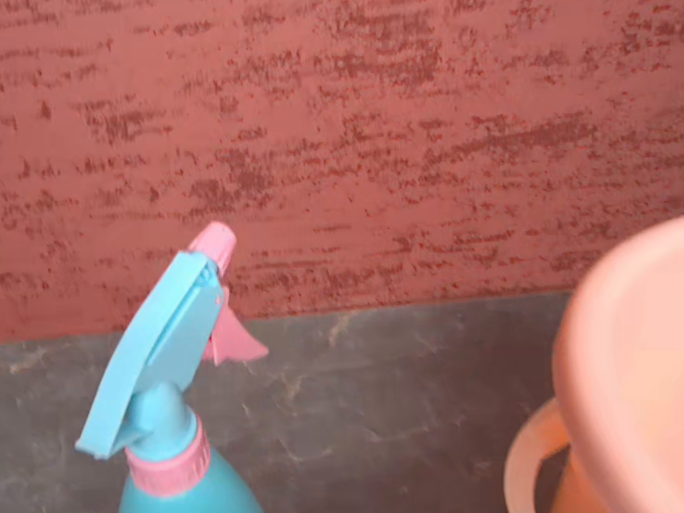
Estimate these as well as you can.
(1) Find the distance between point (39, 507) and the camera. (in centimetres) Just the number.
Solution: 31
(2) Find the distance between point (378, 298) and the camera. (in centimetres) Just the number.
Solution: 53
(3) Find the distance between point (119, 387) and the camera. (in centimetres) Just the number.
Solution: 16
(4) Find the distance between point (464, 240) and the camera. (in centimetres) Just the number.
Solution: 51
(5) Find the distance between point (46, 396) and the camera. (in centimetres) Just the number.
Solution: 39
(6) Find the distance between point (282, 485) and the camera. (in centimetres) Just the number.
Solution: 34
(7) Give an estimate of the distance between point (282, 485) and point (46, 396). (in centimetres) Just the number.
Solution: 21
